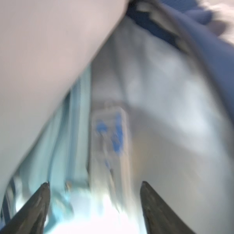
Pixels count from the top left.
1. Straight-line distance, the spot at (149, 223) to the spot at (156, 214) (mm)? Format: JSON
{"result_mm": 16}
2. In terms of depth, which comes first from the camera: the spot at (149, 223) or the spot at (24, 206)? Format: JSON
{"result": "spot at (24, 206)"}
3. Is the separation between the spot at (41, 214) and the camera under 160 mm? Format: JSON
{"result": true}
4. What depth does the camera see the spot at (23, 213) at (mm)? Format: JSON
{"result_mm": 60}
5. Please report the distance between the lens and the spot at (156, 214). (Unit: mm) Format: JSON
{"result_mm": 78}
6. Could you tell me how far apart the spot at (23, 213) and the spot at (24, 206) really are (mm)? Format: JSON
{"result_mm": 5}
